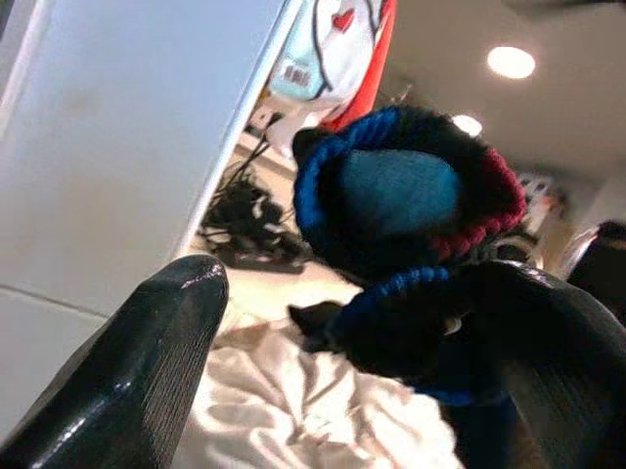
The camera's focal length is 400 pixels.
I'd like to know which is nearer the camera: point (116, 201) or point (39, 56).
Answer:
Point (39, 56) is closer.
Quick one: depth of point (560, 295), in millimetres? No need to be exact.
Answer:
It's about 74 mm away.
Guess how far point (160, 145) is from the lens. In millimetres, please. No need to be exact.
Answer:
Point (160, 145) sits about 274 mm away.
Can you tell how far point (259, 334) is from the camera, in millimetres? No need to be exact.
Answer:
459 mm or so.
